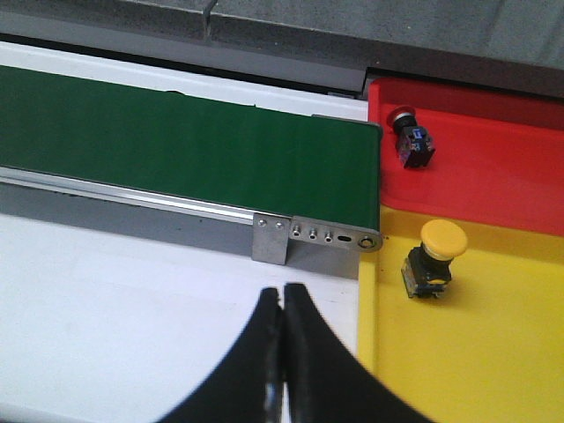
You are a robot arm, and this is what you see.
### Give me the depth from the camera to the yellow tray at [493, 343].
~37.9 centimetres

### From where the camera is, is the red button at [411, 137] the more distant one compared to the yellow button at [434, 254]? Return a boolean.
True

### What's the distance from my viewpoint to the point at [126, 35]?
~62.7 centimetres

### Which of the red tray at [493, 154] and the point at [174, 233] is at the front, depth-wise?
The point at [174, 233]

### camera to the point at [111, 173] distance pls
~39.7 centimetres

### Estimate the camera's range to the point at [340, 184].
~40.8 centimetres

